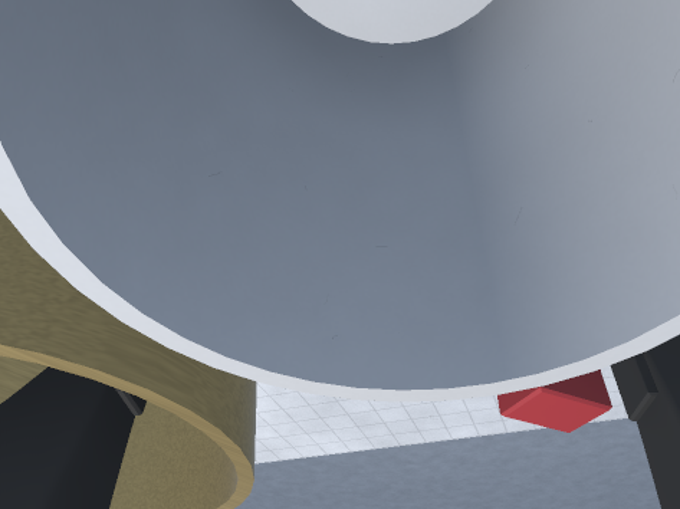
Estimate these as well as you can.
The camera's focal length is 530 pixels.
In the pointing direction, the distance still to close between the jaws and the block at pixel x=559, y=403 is 3.8 centimeters.
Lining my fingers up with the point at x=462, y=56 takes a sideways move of 1.6 centimeters to the right.
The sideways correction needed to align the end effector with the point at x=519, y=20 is 2.6 centimeters to the right.
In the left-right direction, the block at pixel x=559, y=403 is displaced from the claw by 7.4 centimeters to the right.
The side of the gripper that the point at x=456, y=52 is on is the right.
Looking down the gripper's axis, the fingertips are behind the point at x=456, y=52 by 4.3 centimeters.
